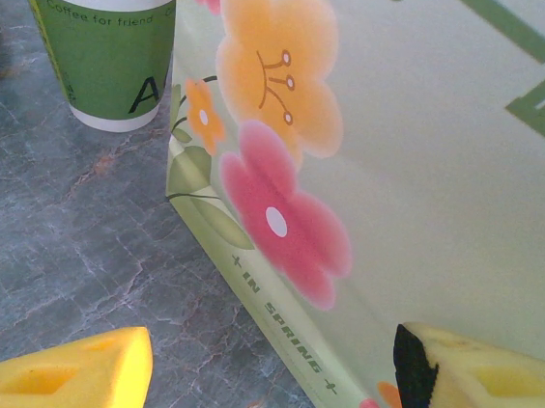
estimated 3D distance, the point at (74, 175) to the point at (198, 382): 141 millimetres
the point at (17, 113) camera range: 239 millimetres
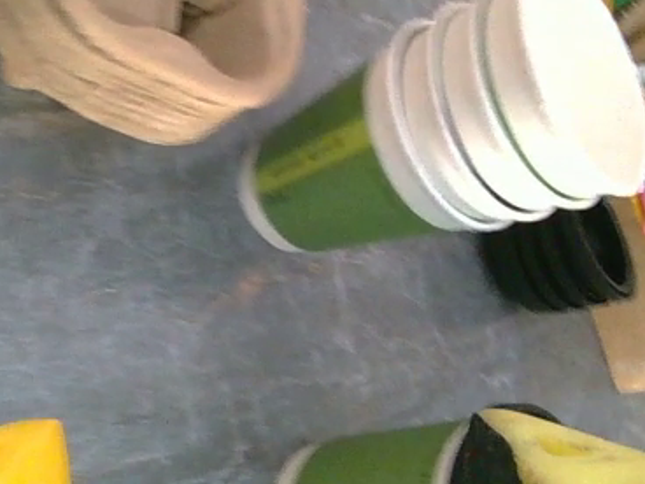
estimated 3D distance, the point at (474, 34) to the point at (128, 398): 187 millimetres
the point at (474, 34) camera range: 231 millimetres
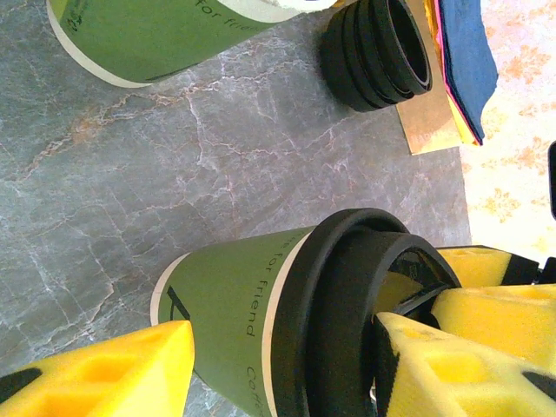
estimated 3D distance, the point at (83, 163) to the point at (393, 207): 305 millimetres
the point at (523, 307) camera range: 104 millimetres
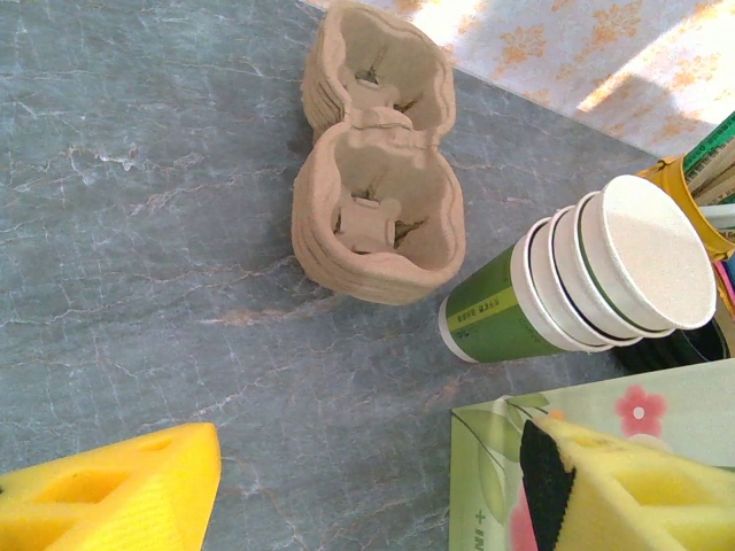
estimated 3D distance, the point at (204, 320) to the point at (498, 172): 324 millimetres
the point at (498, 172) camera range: 458 millimetres
